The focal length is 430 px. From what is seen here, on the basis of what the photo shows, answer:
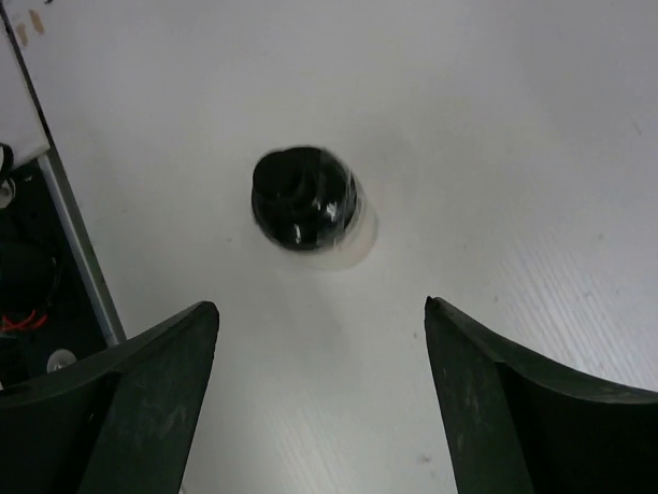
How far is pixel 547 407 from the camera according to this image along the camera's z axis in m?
0.063

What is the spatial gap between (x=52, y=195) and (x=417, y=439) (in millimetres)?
372

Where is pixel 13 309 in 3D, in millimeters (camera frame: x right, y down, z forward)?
(-249, 49, 334)

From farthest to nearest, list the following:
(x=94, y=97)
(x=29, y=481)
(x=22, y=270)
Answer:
(x=94, y=97) > (x=22, y=270) > (x=29, y=481)

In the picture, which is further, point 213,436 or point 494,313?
point 213,436

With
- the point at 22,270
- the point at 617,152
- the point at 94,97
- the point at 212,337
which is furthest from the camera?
the point at 94,97

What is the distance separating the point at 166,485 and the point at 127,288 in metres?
0.286

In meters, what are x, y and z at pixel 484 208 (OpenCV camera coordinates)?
(0.114, -0.028, 0.309)

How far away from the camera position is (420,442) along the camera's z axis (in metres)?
0.298

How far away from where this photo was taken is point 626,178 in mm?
292

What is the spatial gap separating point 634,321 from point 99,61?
486 millimetres

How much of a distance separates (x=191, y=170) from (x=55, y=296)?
16.0 cm

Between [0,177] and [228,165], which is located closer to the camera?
[228,165]

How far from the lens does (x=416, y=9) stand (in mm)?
338

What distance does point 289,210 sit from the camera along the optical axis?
20.9 cm

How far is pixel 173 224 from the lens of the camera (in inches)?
14.08

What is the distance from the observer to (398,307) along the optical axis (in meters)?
0.313

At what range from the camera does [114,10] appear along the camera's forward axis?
0.396 metres

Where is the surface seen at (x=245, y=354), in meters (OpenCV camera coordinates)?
(-0.065, 0.084, 0.332)

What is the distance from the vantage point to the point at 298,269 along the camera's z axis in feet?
1.088

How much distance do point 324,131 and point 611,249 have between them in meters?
0.226

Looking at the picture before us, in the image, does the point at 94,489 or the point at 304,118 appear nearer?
the point at 94,489

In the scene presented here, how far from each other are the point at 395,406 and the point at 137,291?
0.229 metres
